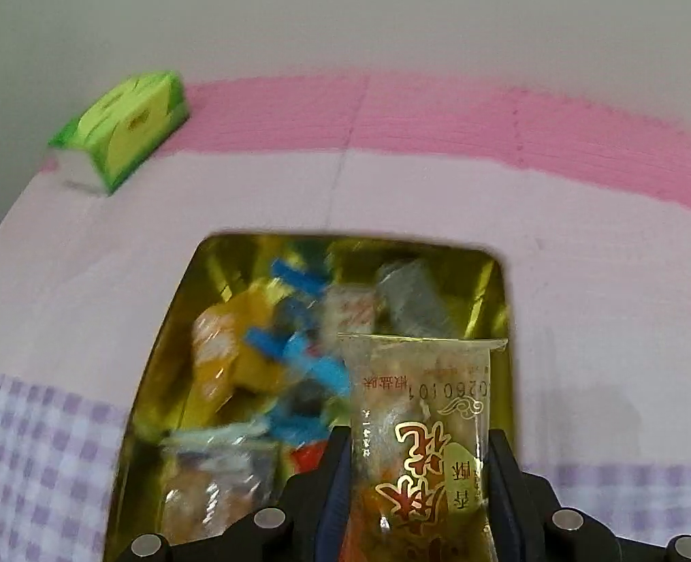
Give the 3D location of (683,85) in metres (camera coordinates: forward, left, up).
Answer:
(0.326, -0.370, 0.245)

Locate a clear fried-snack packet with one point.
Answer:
[420,482]

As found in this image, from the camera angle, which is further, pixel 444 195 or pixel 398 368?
pixel 444 195

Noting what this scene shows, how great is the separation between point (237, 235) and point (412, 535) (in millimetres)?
189

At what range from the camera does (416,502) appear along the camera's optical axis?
0.099 m

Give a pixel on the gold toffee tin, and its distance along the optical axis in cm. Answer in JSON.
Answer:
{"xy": [487, 304], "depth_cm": 22.2}

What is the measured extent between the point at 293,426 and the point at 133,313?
154 millimetres

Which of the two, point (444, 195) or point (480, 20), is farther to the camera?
point (480, 20)

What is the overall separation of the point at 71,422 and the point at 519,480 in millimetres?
272

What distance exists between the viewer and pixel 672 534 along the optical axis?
147mm

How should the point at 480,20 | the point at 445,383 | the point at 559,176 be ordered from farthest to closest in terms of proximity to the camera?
the point at 480,20 > the point at 559,176 > the point at 445,383

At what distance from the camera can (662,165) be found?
33.2cm

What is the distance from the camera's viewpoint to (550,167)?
0.330m

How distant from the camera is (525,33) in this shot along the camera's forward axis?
35.5cm

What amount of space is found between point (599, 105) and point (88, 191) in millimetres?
564

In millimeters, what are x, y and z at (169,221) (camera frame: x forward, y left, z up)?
(325, 147, 51)

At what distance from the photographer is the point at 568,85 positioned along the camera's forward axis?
0.385m

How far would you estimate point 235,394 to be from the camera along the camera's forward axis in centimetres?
22.1

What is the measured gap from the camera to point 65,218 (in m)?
0.355
